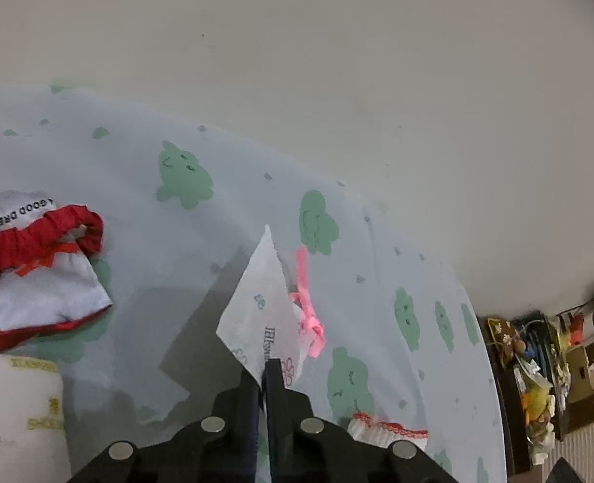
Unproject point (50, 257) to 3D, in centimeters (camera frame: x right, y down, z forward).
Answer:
(-11.0, 0.3, 10.0)

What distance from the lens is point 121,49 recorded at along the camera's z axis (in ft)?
0.57

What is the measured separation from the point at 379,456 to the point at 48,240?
6.06 inches

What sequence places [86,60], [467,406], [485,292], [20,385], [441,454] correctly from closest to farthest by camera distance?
1. [20,385]
2. [86,60]
3. [441,454]
4. [467,406]
5. [485,292]

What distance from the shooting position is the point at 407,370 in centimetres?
22.8

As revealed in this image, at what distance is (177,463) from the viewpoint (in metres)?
0.05

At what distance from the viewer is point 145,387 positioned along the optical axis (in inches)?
4.39

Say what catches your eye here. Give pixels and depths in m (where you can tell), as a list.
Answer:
- cluttered dark shelf [556, 363]
- folded white towel [6, 441]
- white sachet [259, 310]: 0.126 m
- pink ribbon [307, 308]: 0.192 m

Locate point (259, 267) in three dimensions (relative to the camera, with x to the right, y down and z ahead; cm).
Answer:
(-1.7, 1.2, 13.7)

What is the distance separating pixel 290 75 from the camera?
22.8 cm

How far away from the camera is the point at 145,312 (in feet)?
0.44

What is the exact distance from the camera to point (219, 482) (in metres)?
0.06

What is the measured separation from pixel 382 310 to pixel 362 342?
0.05 metres

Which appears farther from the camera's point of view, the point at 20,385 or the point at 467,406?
the point at 467,406

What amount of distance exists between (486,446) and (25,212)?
49.3cm

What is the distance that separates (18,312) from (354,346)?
0.21m

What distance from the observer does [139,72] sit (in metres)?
0.20

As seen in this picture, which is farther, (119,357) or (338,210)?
(338,210)
